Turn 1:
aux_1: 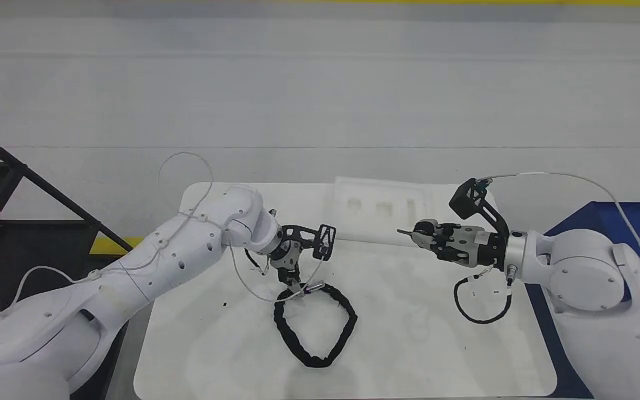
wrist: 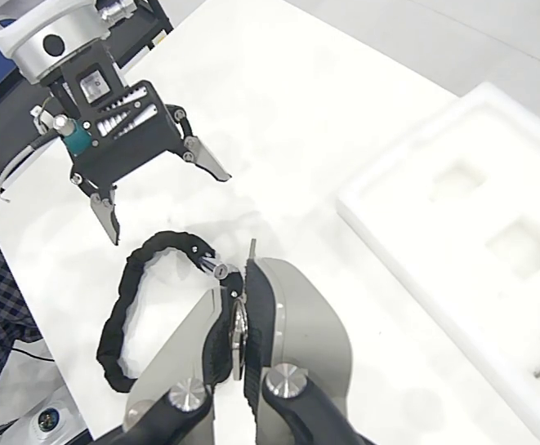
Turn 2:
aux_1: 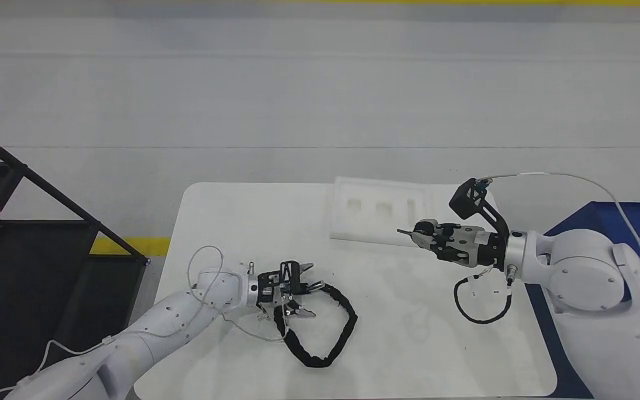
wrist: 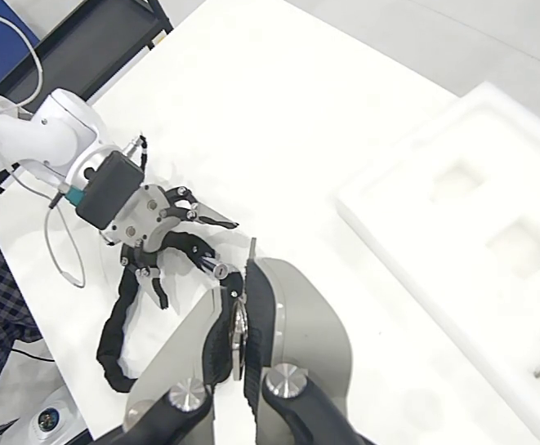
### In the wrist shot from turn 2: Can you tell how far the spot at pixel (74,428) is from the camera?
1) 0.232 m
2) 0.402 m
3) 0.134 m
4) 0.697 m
4)

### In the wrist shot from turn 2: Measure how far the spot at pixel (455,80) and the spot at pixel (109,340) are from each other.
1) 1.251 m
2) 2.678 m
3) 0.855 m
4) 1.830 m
1)

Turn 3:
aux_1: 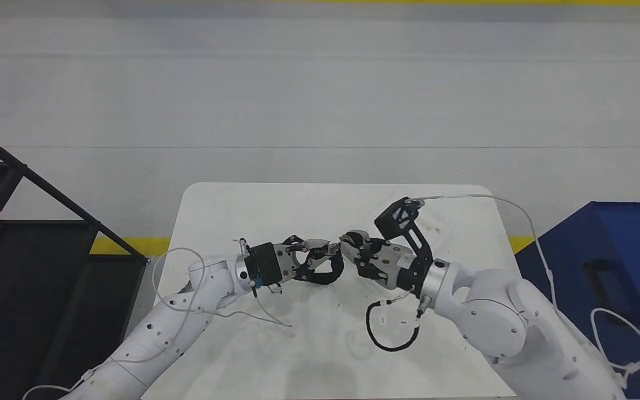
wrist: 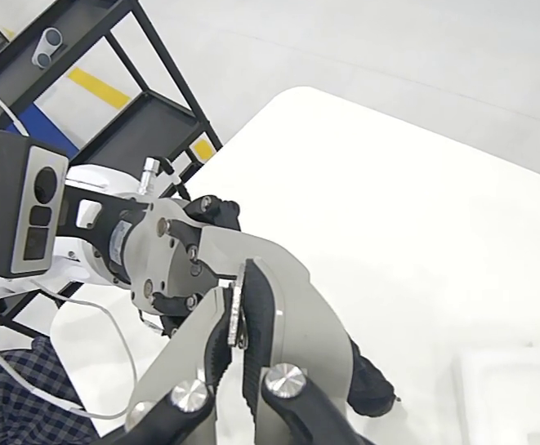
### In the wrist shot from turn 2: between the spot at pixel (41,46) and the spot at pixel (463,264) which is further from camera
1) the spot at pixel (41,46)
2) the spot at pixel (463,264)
1)

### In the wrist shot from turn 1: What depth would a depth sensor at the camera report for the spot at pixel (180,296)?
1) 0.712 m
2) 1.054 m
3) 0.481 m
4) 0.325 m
3)

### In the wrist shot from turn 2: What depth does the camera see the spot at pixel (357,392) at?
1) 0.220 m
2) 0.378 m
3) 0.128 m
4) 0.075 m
2)

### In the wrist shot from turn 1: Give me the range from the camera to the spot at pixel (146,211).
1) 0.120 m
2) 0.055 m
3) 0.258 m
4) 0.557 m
4)

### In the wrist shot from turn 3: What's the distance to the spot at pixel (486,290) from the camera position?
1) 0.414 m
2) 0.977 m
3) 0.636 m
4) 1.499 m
1)

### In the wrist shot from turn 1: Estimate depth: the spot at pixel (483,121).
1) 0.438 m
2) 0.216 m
1)

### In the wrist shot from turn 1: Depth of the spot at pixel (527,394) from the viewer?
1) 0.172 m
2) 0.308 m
2)

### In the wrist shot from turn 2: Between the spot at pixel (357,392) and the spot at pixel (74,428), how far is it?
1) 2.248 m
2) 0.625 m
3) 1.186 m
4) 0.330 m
2)

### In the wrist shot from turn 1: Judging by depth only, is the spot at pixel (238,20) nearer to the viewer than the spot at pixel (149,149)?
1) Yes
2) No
2)

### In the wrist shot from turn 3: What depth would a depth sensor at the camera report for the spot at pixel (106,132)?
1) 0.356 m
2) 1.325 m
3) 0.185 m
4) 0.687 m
2)

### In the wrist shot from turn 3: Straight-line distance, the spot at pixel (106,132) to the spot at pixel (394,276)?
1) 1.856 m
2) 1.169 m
2)

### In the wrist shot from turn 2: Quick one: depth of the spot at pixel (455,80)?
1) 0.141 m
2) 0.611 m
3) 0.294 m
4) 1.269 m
4)

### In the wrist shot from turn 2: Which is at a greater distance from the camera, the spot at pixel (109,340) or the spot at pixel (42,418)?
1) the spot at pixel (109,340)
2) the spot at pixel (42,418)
2)

